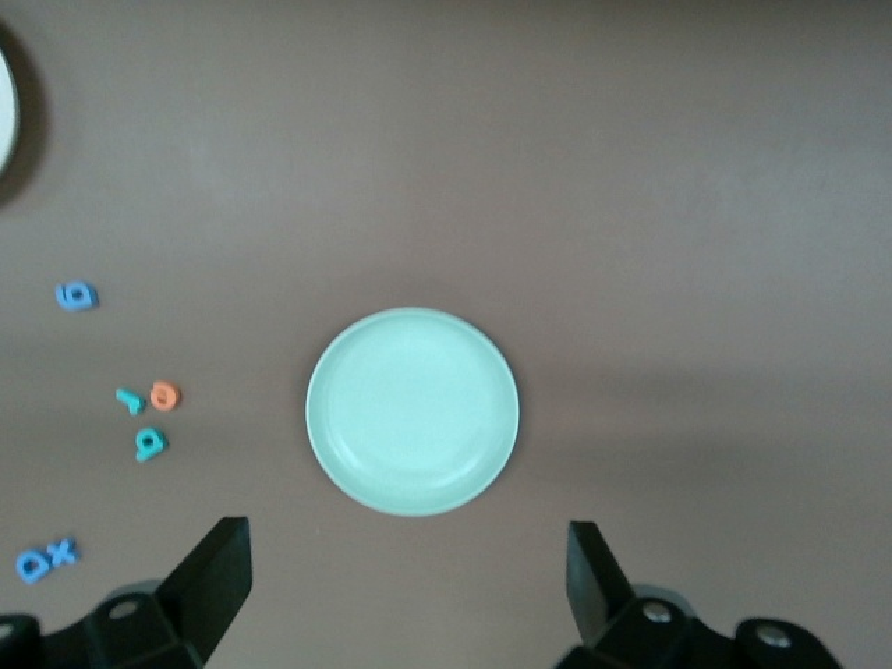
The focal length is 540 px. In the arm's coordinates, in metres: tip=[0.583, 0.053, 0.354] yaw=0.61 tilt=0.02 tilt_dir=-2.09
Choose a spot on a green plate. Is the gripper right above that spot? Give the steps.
Green plate: at (411, 410)
Spot straight below the gripper: (442, 352)
Error right in the image: about -0.031 m
Error up in the image: about -0.056 m
Image right, in the arm's axes = (cos(yaw), sin(yaw)) = (cos(0.61), sin(0.61)) = (0.820, 0.573)
Image up, in the arm's axes = (-sin(yaw), cos(yaw)) = (-0.573, 0.820)
Move = error right * image right + error up * image up = -0.031 * (0.820, 0.573) + (-0.056) * (-0.573, 0.820) = (0.007, -0.064) m
New position = tip + move = (0.583, 0.053) + (0.007, -0.064) = (0.590, -0.011) m
Distance to move = sqrt(0.007^2 + (-0.064)^2) = 0.064 m
Lined up (within 0.02 m)? 0.064 >= 0.02, so no
